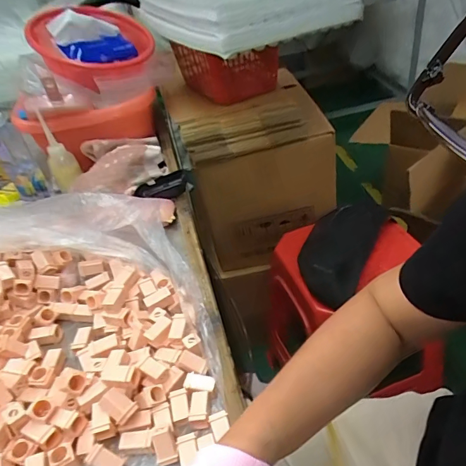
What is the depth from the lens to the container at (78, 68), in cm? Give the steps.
Edge pixels: (27, 22), (140, 70)
True size parallel to the image plane ≈ 24.2 cm
Size in pixels = √((140 − 27)² + (70 − 22)²) = 123 px
Focal length ≈ 410 px
Distance from the camera = focal length × true size / size in pixels = 410 × 24.2 / 123 = 80.7 cm
